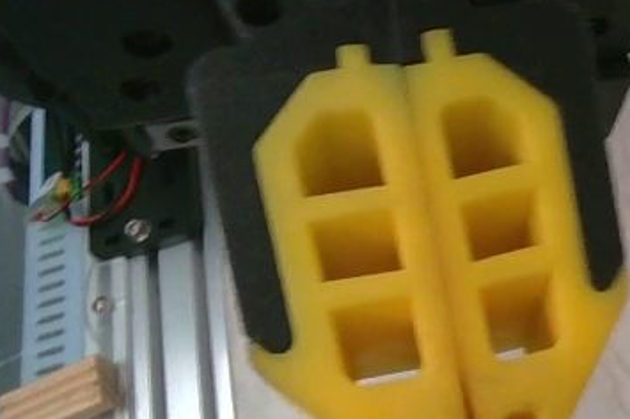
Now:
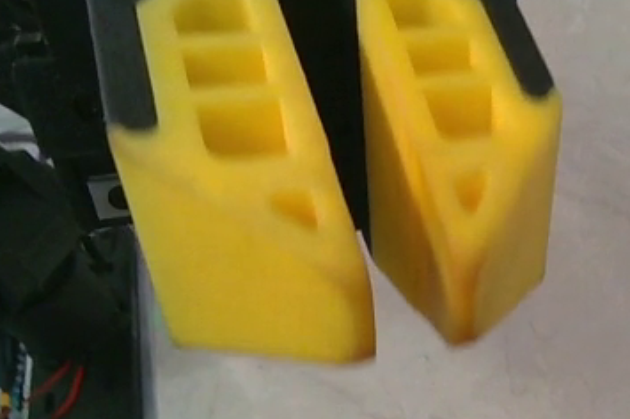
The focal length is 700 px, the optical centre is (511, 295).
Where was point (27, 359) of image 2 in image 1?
[84, 144]
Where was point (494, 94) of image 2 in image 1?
moved
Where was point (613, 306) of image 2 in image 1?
out of view
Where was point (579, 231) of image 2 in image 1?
out of view
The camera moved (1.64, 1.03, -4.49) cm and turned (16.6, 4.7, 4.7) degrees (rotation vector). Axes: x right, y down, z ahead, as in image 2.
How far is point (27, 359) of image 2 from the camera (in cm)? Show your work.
In image 1: (84, 144)
Lens distortion: too large to triangulate
Depth ≈ 48.8 cm
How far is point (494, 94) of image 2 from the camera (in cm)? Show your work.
In image 1: it moved, so can't triangulate
Depth ≈ 10.4 cm
